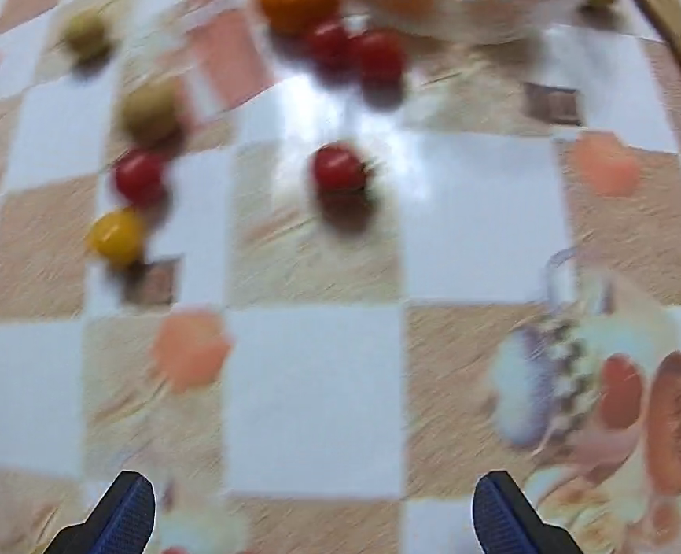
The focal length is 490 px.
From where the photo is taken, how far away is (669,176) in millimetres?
167

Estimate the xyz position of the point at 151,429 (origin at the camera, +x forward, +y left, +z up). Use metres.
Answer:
(0.165, 0.071, -0.056)

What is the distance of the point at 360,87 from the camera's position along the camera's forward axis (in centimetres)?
18.9

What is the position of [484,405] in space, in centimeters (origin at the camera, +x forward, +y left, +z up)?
(15.5, -4.9, -4.2)

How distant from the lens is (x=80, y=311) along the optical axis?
180 mm

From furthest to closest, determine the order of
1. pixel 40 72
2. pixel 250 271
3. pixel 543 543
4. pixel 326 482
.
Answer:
pixel 40 72 → pixel 250 271 → pixel 326 482 → pixel 543 543

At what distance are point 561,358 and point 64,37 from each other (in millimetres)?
266

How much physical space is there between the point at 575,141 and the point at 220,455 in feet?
0.599

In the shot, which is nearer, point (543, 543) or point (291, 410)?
point (543, 543)

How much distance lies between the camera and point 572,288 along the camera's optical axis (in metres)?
0.161

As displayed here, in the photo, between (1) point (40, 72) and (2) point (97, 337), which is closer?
(2) point (97, 337)

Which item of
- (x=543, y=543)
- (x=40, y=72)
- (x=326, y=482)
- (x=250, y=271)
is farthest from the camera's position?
(x=40, y=72)

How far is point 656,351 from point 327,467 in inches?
5.09

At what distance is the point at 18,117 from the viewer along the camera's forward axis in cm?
21.3

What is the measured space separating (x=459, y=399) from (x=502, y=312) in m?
0.034

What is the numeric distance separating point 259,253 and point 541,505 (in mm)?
136

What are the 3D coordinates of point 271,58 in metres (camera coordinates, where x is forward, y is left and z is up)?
(0.197, 0.029, 0.097)

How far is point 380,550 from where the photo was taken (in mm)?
146

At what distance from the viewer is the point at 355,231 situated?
0.571 ft

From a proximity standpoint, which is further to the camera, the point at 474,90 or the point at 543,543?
the point at 474,90

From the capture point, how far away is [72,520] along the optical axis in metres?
0.160

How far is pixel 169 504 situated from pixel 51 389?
7.2 cm

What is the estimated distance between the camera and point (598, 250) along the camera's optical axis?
6.42 inches
